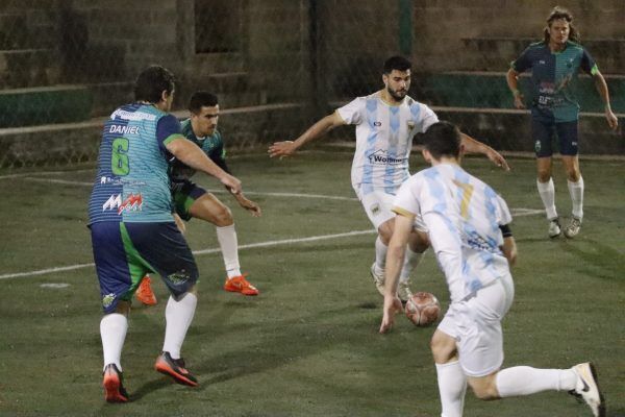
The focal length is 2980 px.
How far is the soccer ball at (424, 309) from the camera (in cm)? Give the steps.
Edges: (404, 308), (440, 308)
Actual size ≈ 23.6 cm
Size in pixels = 440 − 404 = 36 px
Depth = focal length × actual size ÷ size in pixels = 2980 × 23.6 ÷ 36 = 1953.6 cm
